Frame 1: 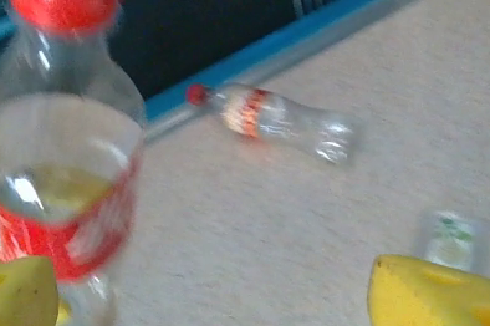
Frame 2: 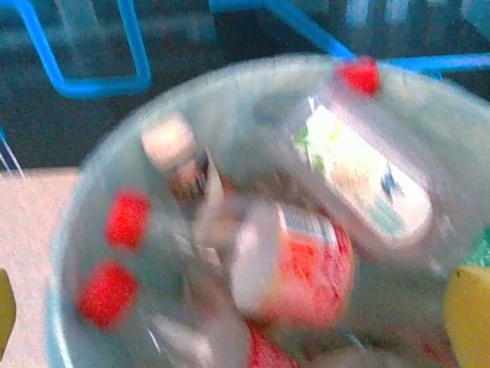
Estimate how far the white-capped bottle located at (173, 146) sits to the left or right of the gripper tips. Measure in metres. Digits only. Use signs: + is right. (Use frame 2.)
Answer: -0.033
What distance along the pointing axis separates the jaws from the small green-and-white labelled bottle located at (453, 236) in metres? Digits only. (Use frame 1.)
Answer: 0.253
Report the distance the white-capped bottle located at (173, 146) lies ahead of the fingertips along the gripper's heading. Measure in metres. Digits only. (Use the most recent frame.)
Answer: 0.185
